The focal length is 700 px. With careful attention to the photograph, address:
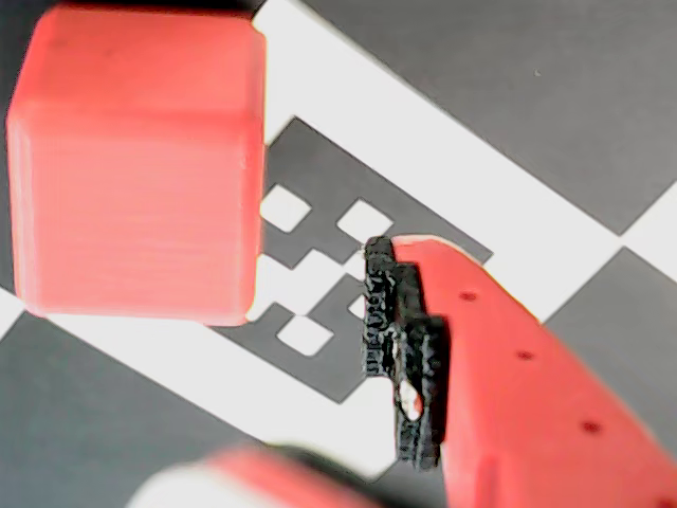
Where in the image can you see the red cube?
(138, 168)

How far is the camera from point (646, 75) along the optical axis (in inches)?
6.48

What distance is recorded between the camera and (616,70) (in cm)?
16.4

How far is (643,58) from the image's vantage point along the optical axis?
16.2 centimetres
